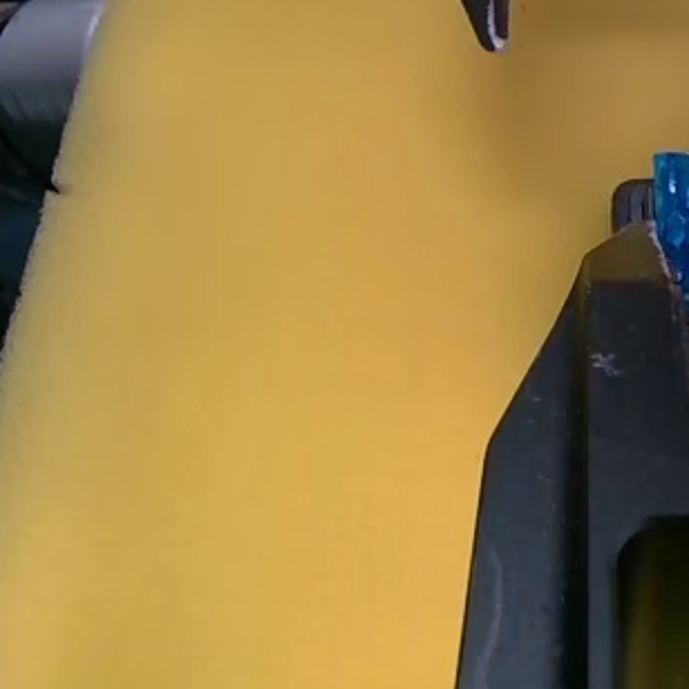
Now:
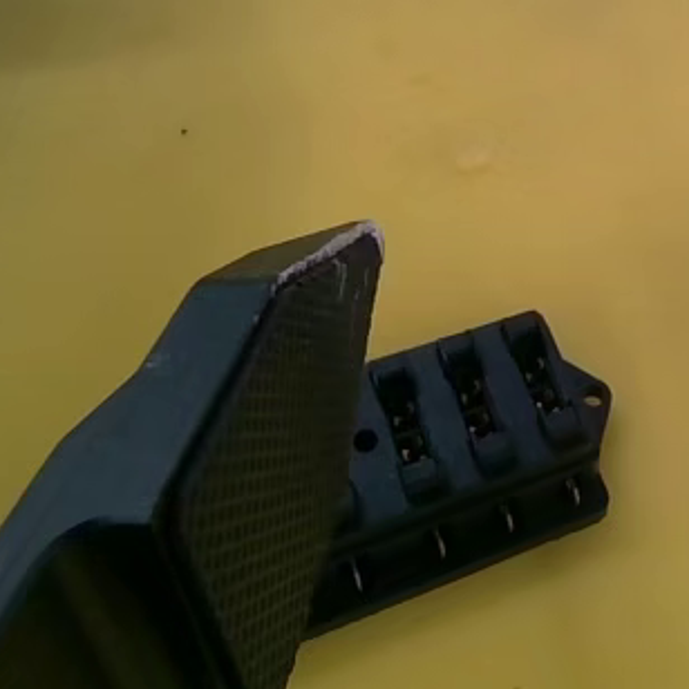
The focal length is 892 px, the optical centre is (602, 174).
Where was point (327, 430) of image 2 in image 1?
on the gripper
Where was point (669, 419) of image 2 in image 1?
out of view
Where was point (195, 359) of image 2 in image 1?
on the gripper
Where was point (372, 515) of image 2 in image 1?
out of view
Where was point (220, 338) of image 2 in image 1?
on the gripper
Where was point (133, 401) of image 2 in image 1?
on the gripper
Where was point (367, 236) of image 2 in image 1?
on the gripper
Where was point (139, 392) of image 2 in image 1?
on the gripper
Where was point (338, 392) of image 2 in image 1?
on the gripper
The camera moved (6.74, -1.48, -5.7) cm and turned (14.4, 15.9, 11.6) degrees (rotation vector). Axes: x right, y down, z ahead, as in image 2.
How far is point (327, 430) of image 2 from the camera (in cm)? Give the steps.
Same point in image 1: it moves with the camera, so can't triangulate
Depth ≈ 8.4 cm
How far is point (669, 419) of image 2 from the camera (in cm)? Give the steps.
Same point in image 1: out of view, so can't triangulate
Depth ≈ 22.0 cm
